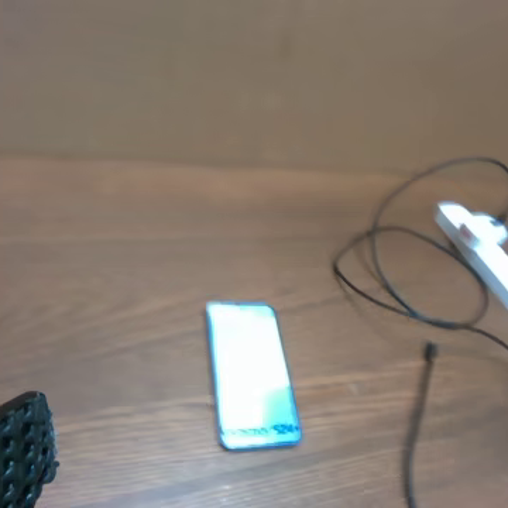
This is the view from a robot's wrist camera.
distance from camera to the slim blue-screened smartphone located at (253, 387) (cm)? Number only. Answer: 44
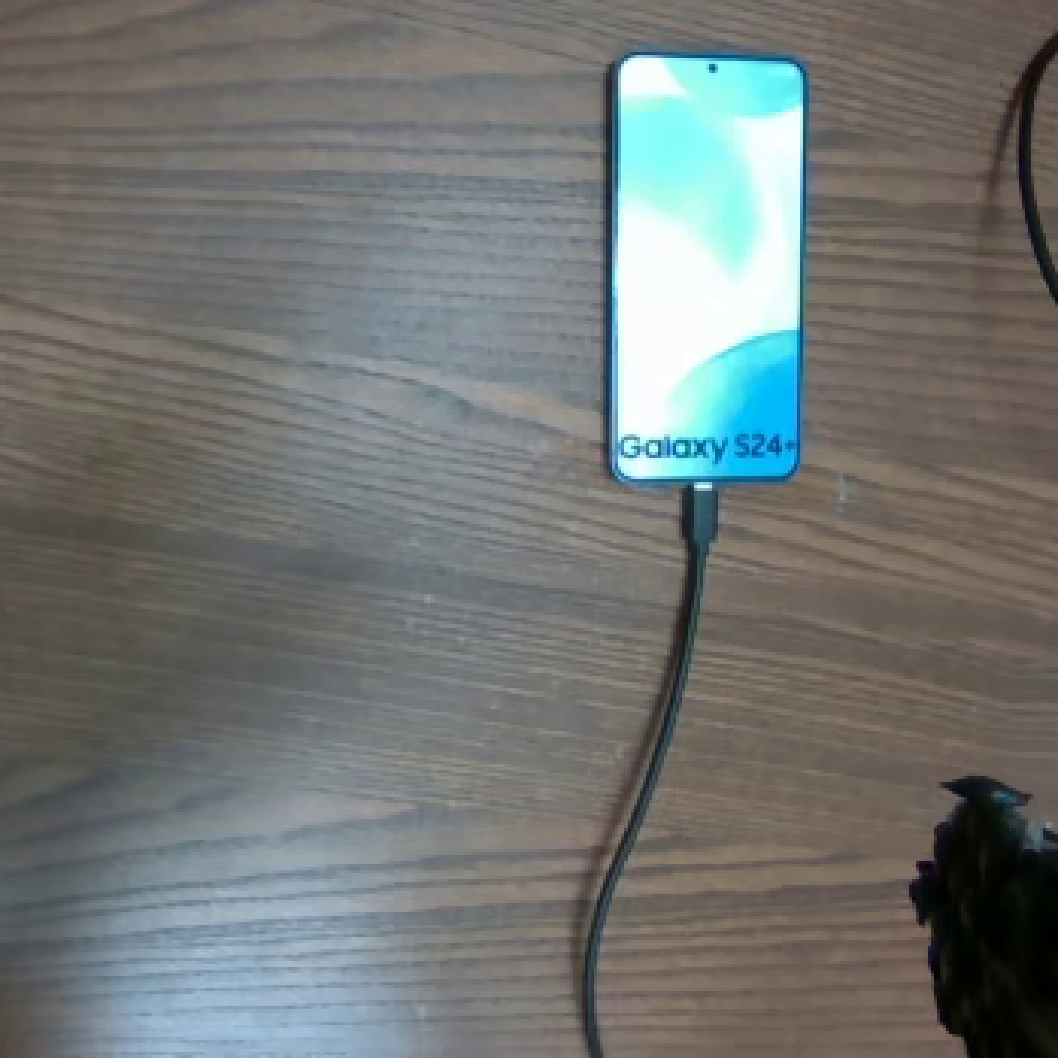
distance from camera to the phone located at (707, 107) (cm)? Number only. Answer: 36
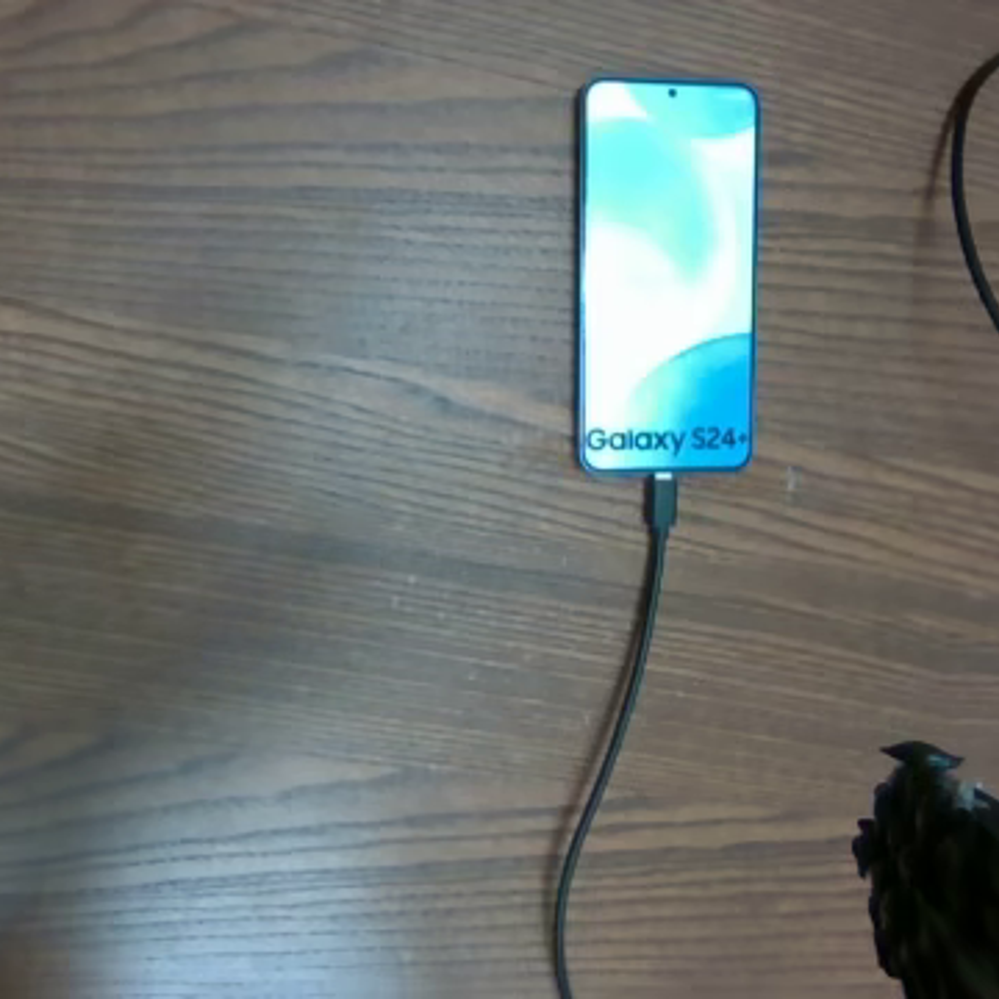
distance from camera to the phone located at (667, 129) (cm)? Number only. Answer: 36
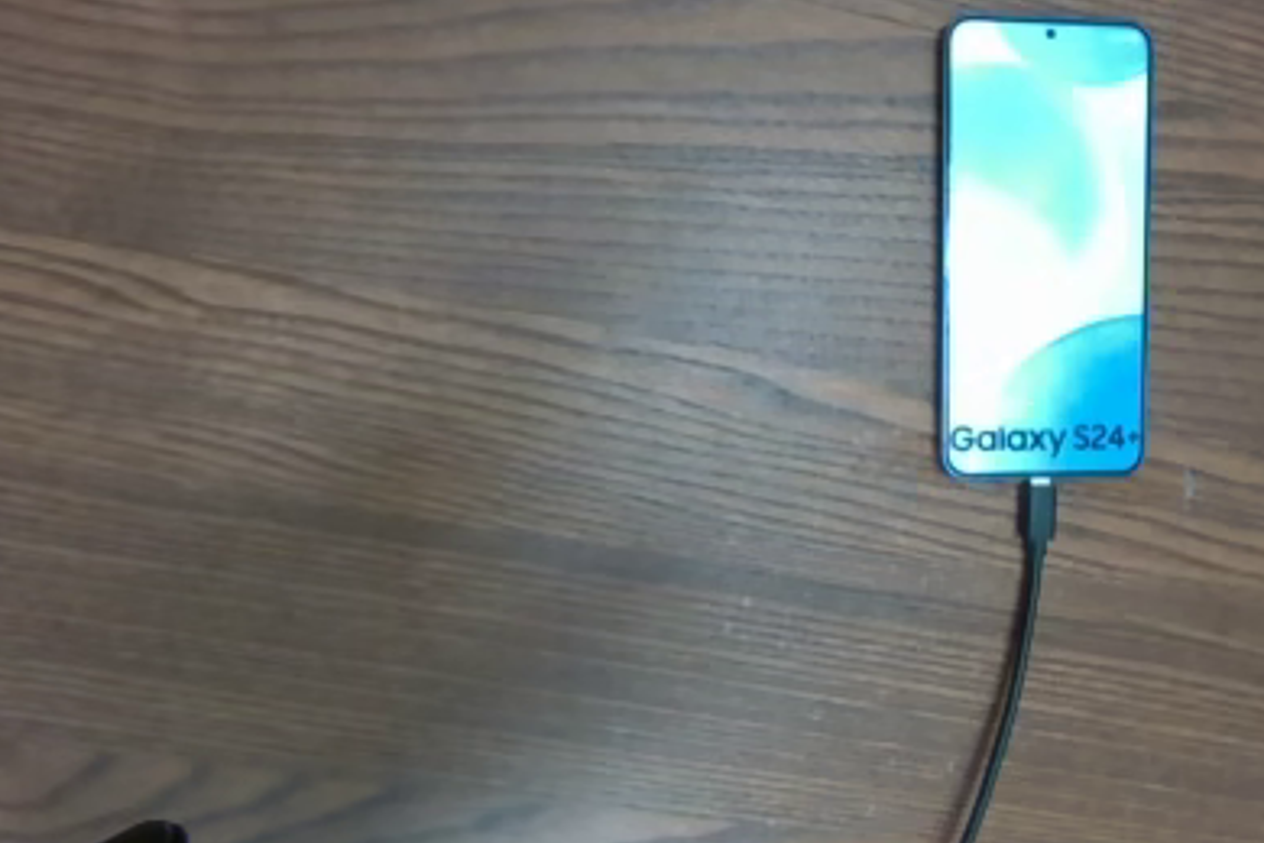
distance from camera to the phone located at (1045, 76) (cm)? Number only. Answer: 36
